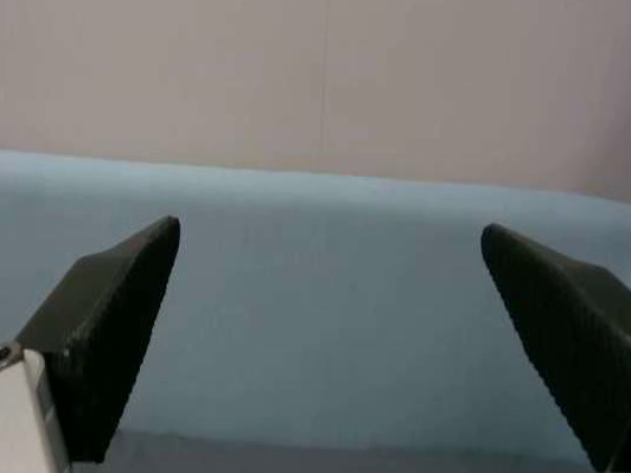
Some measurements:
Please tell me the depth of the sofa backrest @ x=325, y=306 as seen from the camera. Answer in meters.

Roughly 0.354 meters.

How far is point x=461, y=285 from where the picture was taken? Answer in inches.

14.1 inches, roughly.

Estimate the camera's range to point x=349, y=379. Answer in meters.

It's about 0.372 meters away.

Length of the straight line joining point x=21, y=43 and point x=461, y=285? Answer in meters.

It comes to 0.493 meters.

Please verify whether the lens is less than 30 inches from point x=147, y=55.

Yes

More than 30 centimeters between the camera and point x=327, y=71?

Yes

